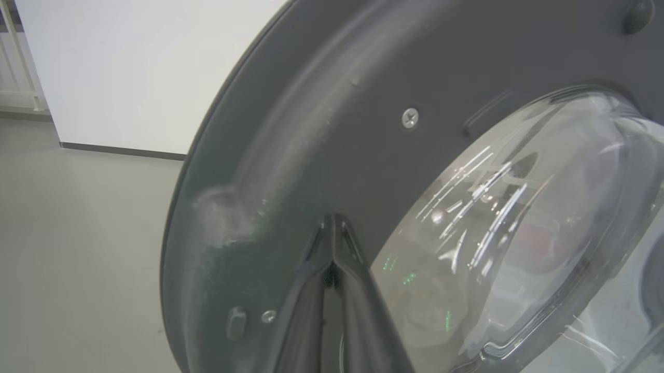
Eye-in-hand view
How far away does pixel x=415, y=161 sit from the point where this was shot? roughly 114 mm
